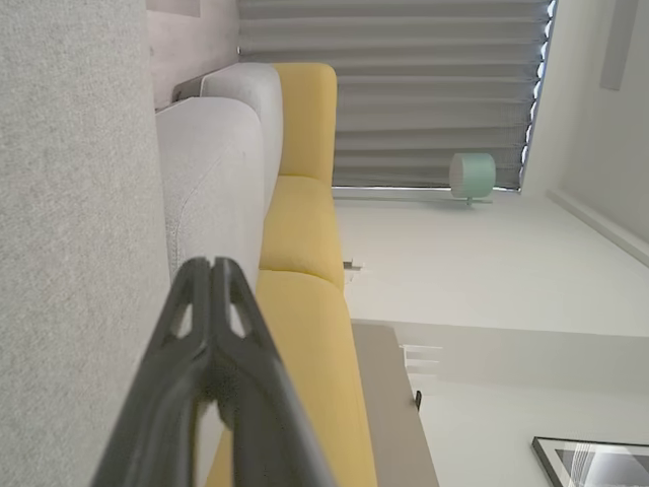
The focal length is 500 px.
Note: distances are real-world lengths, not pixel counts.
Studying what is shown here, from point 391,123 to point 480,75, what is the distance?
63.0cm

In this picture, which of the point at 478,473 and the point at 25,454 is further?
the point at 478,473

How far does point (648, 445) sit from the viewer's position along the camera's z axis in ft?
6.45

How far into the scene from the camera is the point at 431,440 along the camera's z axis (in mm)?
1900

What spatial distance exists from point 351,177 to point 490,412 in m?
2.14

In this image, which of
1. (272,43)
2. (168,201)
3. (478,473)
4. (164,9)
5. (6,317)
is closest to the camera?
(6,317)

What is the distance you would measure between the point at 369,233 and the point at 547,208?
132.5cm

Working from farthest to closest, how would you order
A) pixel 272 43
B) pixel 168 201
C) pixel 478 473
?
pixel 272 43, pixel 478 473, pixel 168 201

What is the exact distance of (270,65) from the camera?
2.69 meters

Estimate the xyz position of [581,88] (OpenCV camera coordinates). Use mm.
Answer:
(1641, -1015, 3624)

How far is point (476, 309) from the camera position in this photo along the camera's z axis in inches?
89.21

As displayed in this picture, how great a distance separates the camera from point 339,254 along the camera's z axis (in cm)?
205.3

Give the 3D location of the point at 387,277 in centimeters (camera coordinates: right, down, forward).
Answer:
(28.4, 15.9, 247.9)

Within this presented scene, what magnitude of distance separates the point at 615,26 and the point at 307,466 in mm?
3965

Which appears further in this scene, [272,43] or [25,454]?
[272,43]

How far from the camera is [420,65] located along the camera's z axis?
3543 millimetres

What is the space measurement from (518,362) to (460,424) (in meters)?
0.39

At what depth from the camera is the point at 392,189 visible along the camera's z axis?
3.82 meters

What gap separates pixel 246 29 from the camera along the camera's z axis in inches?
133.22

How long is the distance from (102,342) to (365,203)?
3.31 meters

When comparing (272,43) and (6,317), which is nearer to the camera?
(6,317)

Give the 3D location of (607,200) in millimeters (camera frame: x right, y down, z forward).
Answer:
(1647, -261, 3354)

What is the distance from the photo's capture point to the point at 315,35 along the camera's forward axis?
342.5 cm
